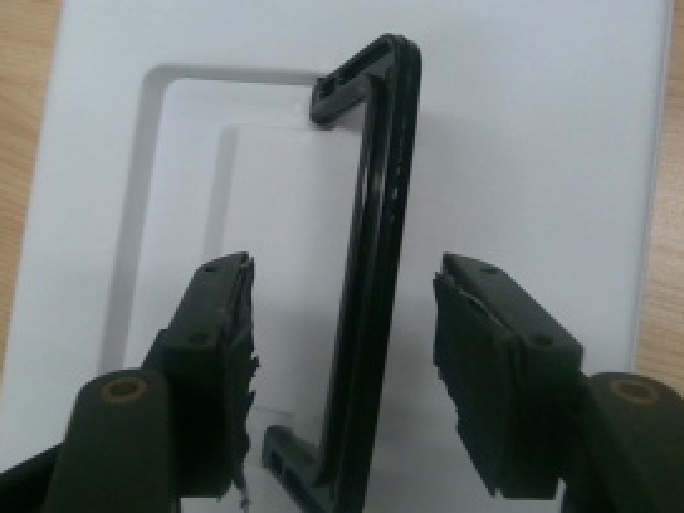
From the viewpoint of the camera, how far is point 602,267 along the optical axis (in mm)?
142

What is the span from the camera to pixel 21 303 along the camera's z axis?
157 mm

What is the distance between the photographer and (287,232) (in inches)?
5.92

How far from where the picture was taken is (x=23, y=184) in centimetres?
19.0

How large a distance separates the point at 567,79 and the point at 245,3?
0.091 m

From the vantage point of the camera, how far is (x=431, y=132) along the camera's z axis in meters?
0.150

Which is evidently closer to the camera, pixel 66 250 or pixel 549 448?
pixel 549 448

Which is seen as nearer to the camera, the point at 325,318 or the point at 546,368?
the point at 546,368

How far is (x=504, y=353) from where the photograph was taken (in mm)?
77

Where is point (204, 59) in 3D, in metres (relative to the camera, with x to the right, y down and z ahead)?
(-0.040, -0.057, 0.157)

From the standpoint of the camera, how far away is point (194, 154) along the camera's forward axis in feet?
0.525

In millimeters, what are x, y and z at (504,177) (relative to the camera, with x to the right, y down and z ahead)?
(42, -21, 147)

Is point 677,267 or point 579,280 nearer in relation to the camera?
point 579,280

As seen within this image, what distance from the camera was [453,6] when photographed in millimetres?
153

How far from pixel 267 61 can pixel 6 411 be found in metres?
0.129

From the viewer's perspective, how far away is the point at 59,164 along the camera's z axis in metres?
0.160

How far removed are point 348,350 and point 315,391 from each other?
0.150ft

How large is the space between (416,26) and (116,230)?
4.05 inches

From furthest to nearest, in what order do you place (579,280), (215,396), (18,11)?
(18,11) → (579,280) → (215,396)

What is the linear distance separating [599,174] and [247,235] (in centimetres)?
9.3

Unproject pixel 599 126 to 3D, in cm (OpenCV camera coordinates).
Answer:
(6.5, -3.3, 14.6)

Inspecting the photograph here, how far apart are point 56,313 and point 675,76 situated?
197 millimetres

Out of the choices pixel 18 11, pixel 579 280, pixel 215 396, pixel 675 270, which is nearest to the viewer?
pixel 215 396
